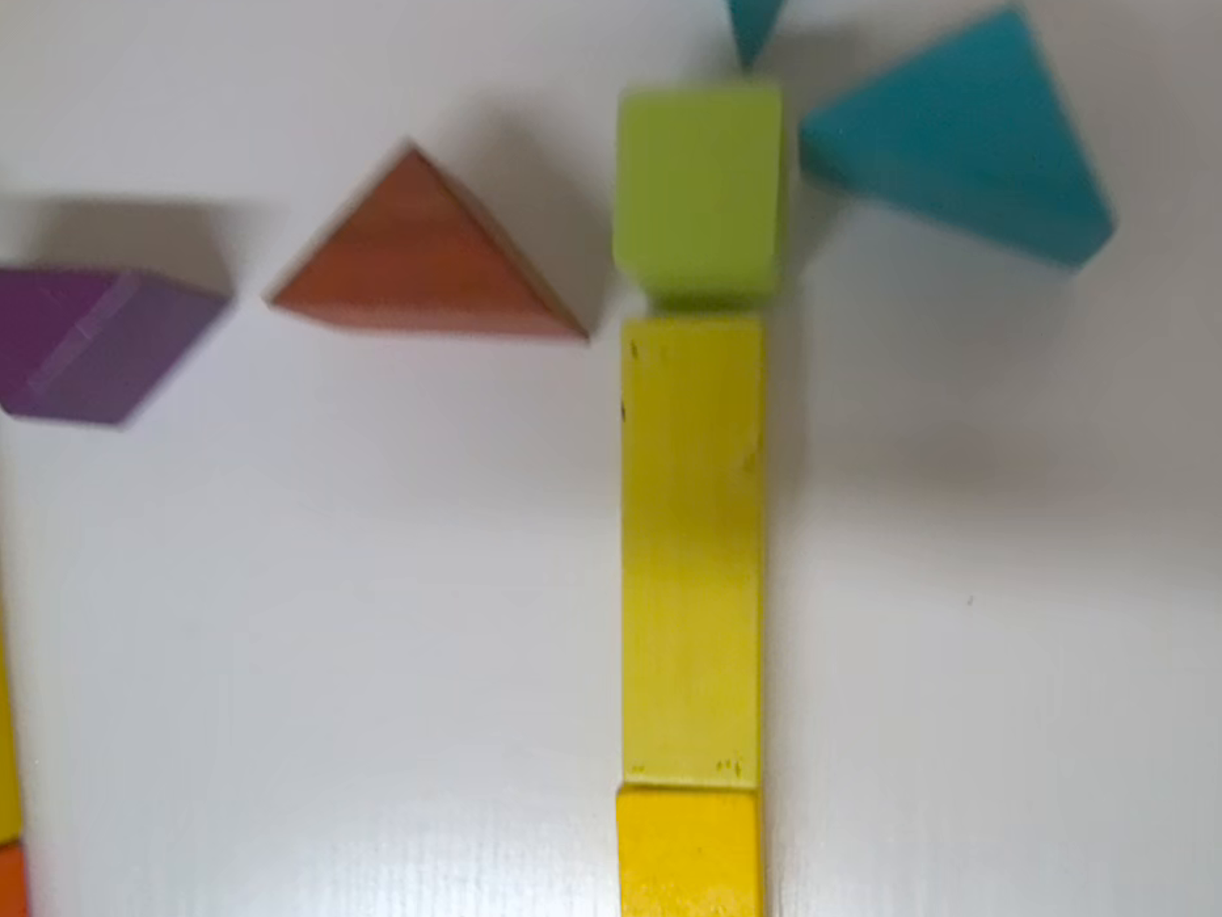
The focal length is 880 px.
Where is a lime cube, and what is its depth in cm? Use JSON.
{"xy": [699, 189], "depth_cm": 16.7}
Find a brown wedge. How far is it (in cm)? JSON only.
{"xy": [430, 256], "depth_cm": 17.3}
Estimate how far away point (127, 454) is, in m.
0.215
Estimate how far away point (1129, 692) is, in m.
0.190
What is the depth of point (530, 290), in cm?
17.5
